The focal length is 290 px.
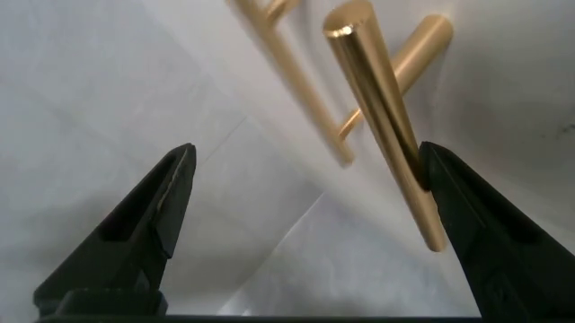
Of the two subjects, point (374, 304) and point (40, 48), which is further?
point (374, 304)

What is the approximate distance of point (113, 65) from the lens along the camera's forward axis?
0.459m

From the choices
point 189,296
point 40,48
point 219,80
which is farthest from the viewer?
point 189,296

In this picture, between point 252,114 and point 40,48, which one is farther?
point 252,114

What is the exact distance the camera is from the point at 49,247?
52.8 centimetres

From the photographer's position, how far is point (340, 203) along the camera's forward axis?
855 millimetres

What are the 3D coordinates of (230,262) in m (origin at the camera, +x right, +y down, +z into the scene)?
(-0.153, 0.280, 0.808)

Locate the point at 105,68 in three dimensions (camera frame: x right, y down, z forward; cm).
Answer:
(-28.0, -14.3, 45.4)

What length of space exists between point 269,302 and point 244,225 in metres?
0.230

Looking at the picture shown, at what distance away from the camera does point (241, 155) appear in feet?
2.201

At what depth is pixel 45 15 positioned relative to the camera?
1.284 feet

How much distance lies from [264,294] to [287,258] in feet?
0.379

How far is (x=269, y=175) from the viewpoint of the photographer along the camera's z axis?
74.1 centimetres

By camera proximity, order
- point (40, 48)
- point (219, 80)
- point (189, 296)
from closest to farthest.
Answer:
point (40, 48)
point (219, 80)
point (189, 296)

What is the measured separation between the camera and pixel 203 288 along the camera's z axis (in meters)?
0.798

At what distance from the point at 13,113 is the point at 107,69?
13.8 centimetres

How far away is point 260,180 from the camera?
0.734 meters

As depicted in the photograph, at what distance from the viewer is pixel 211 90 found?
0.565m

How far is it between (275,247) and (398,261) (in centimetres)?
35.1

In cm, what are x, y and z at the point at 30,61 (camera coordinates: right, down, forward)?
(-35.0, -13.6, 40.1)

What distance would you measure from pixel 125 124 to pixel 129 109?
0.028 metres

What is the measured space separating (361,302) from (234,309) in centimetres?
38.1
